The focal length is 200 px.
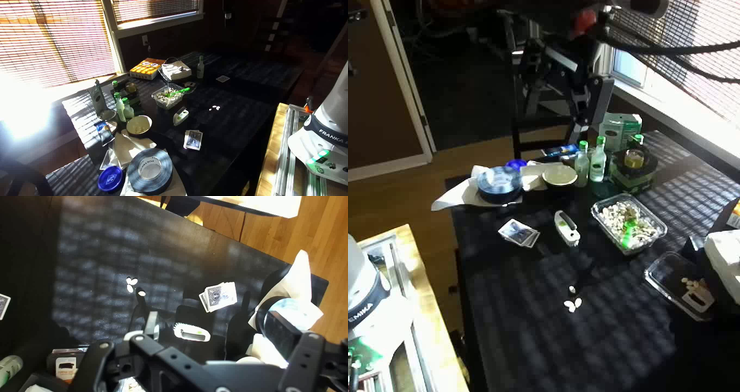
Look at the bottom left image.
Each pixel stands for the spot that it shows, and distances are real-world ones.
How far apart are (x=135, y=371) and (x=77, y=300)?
1.618 ft

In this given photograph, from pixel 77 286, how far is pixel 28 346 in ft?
0.69

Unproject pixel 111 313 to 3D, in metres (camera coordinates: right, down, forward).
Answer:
(-0.179, 0.051, 0.565)

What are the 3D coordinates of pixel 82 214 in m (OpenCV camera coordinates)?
(-0.238, -0.210, 0.515)

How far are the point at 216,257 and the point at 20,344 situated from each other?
596 mm

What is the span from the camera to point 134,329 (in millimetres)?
583

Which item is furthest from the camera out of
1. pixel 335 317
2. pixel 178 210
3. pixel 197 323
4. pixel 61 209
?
pixel 335 317

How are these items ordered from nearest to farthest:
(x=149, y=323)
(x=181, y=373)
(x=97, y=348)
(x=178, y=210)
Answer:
(x=181, y=373), (x=97, y=348), (x=149, y=323), (x=178, y=210)

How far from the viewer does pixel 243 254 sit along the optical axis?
0.61 metres

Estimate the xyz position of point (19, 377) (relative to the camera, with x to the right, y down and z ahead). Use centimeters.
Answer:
(-42.7, 22.2, 54.6)

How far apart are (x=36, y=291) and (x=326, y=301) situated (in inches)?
74.92

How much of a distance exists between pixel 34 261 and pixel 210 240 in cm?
47.4

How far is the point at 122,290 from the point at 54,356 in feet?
0.84

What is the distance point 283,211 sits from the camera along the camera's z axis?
0.53 metres

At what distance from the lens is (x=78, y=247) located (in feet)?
1.72

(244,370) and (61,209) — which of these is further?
(61,209)

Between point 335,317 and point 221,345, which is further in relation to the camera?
point 335,317

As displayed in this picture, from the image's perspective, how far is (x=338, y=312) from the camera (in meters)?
1.63

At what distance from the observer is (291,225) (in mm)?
1453

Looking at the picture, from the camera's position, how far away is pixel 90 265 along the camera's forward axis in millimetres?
536

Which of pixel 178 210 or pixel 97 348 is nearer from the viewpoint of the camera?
pixel 97 348

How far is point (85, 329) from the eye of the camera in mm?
558

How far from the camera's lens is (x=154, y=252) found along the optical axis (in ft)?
1.84
